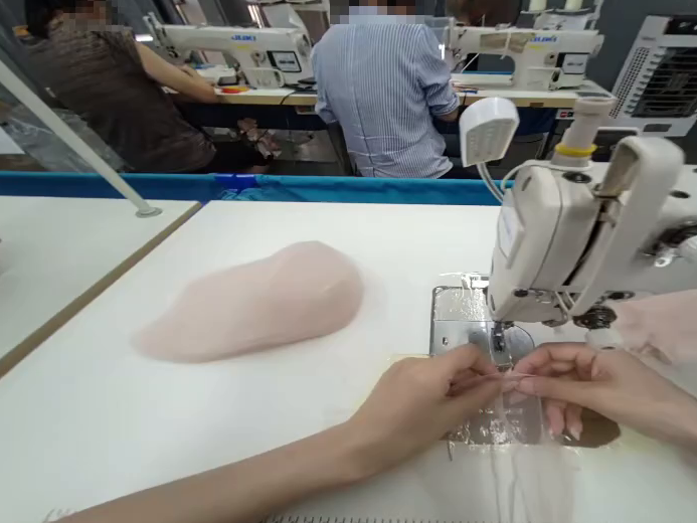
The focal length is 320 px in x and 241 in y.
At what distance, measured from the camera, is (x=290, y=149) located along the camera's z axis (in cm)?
166.9

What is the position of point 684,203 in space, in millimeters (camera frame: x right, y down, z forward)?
(145, -35, 114)

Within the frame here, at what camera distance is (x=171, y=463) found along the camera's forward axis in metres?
0.302

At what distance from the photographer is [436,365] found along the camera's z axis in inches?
7.80

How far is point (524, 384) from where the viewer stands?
206 mm

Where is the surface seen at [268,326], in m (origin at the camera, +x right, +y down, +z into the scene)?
(-0.069, 0.080, 0.309)

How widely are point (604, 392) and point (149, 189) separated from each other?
2.691 ft

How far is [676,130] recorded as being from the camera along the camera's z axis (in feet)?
5.454

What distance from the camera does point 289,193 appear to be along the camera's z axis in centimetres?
69.9

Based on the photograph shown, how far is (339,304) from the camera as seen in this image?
31.8 cm

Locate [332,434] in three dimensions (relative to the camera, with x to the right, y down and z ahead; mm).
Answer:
(-11, 147, 200)

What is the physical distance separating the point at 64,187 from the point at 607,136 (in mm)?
648

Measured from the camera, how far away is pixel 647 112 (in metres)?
1.625

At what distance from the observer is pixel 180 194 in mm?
718

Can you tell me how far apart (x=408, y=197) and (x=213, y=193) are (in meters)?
0.368
